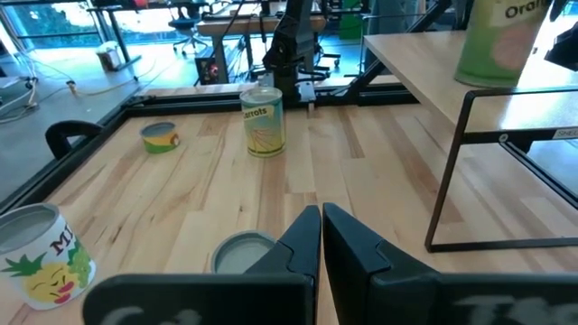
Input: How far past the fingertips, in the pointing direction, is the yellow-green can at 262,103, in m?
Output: 0.352 metres.
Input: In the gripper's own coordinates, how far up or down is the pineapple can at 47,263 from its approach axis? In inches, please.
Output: Down by 4.6 inches.
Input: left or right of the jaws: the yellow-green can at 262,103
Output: Left.
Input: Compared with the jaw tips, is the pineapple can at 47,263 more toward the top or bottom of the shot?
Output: Bottom.
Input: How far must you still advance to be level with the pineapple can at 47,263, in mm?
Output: 120 millimetres.
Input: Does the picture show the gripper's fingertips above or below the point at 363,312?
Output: Above.
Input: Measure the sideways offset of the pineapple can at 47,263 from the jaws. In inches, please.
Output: Left by 9.2 inches.
